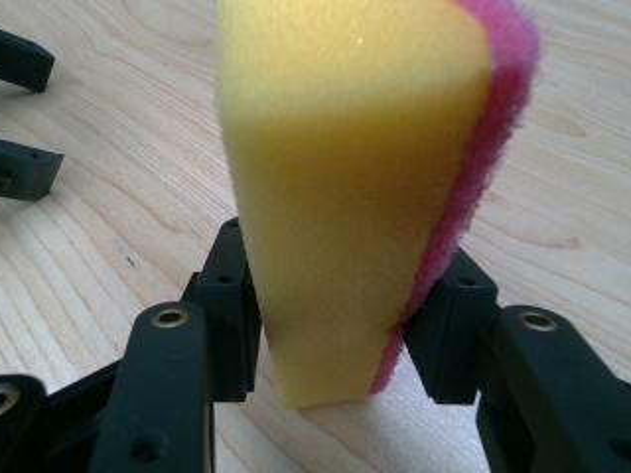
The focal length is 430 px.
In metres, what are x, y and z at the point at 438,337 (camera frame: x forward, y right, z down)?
(0.078, 0.022, 0.018)

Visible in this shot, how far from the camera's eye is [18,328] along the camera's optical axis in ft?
0.48

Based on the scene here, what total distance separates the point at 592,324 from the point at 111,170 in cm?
19.8

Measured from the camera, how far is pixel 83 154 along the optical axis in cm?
19.6

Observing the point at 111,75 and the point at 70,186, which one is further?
the point at 111,75

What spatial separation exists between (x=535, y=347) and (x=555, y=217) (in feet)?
0.40

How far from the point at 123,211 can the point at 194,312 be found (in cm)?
12.4

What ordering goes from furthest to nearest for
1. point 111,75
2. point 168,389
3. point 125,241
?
point 111,75
point 125,241
point 168,389

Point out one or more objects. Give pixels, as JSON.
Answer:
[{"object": "unlabelled yellow-pink sponge", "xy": [357, 178]}]

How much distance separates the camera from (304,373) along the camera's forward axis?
0.294 ft

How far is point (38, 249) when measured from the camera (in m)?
0.17

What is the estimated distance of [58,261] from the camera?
163 mm

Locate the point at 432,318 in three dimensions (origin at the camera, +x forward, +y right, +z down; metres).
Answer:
(0.079, 0.021, 0.015)

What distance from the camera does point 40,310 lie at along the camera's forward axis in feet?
0.50

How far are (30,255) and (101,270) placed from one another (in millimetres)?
33

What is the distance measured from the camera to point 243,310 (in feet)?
0.25

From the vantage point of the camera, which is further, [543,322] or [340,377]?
[340,377]

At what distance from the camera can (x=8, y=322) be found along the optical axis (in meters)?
0.15
